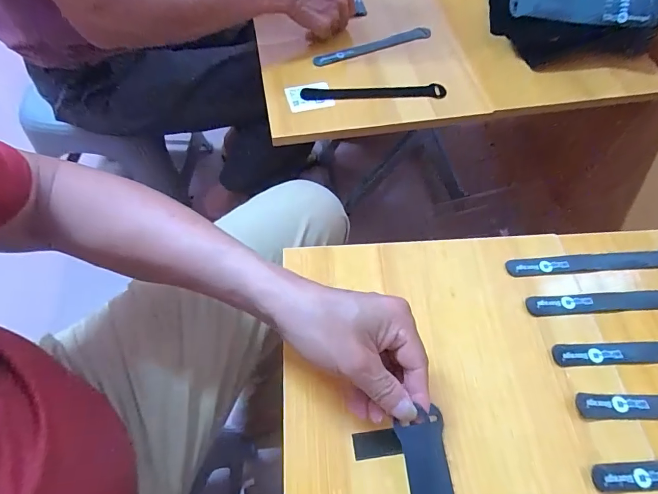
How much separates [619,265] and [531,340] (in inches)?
5.59

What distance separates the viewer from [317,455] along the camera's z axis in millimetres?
314

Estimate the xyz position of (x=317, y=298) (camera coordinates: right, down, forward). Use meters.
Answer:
(-0.008, 0.036, 0.278)

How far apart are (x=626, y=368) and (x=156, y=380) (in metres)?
0.454

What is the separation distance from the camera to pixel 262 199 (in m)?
0.497

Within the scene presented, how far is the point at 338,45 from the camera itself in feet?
2.081

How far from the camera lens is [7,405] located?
256 millimetres

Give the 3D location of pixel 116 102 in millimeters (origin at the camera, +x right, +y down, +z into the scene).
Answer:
(-357, -242, 684)

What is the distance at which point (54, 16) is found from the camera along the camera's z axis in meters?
0.536

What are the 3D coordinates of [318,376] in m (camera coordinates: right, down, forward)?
(-0.009, 0.114, 0.346)

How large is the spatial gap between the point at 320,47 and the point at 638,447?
637mm

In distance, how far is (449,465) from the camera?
12.02 inches

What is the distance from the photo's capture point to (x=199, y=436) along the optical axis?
16.44 inches

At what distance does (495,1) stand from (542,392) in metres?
0.592

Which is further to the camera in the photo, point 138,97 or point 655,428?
point 138,97

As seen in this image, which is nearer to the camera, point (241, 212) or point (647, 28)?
point (241, 212)

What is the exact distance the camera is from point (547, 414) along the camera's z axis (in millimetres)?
322

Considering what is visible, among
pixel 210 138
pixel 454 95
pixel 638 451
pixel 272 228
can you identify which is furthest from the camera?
pixel 210 138

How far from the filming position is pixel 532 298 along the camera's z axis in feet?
1.238

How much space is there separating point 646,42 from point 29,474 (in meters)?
0.845

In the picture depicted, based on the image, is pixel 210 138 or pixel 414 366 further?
pixel 210 138

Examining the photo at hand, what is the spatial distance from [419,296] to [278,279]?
164mm

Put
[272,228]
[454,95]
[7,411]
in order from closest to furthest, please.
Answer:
[7,411] < [272,228] < [454,95]
